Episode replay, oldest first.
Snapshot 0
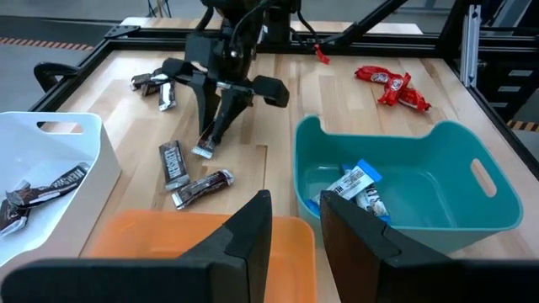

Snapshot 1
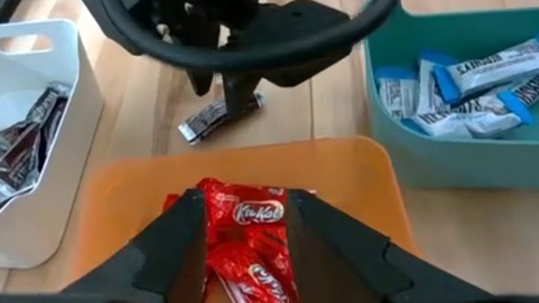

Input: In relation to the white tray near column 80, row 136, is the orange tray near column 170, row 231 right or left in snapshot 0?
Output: Right
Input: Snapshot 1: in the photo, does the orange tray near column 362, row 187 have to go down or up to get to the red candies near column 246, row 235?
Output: Down
